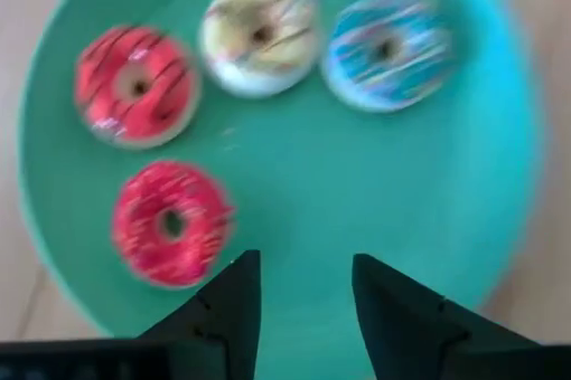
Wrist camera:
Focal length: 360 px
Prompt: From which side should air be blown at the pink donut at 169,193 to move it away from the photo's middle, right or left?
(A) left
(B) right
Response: (B) right

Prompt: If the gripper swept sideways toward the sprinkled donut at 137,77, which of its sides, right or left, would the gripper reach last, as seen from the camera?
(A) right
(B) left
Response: (B) left

